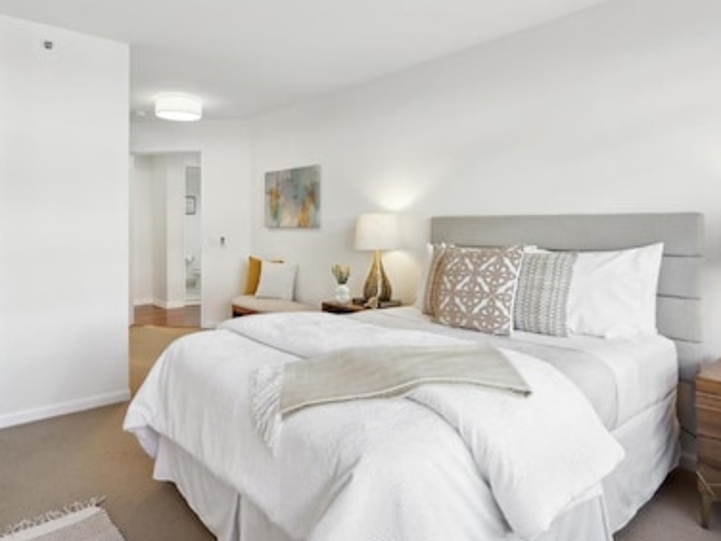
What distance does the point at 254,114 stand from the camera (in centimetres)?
560

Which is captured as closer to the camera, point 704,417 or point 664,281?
point 704,417

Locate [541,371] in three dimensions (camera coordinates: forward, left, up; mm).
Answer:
(1820, -602, -337)

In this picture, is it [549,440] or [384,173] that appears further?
[384,173]

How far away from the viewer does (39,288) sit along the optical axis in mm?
3156

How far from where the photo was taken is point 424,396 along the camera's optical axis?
5.01 ft

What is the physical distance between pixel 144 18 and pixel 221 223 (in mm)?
3101

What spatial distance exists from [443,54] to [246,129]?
109 inches

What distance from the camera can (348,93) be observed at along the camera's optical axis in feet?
15.1

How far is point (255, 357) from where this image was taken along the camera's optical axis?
203 cm

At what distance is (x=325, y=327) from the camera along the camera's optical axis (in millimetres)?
2452

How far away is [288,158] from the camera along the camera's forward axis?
17.2 feet

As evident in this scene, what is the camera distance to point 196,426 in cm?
193

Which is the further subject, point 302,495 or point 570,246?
point 570,246

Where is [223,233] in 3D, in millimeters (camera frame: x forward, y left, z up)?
(5959, 1606, 436)

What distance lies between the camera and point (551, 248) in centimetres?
314

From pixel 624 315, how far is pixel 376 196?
89.1 inches

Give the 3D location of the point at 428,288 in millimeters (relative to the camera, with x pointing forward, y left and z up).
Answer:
(3113, -387, -104)

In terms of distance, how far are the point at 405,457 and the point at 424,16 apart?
2.67 m

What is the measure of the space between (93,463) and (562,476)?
7.52 ft

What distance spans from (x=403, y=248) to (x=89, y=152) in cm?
236

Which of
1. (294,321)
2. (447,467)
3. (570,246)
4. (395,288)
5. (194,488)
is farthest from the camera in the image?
(395,288)

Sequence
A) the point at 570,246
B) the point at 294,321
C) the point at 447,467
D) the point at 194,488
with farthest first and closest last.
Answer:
the point at 570,246 → the point at 294,321 → the point at 194,488 → the point at 447,467
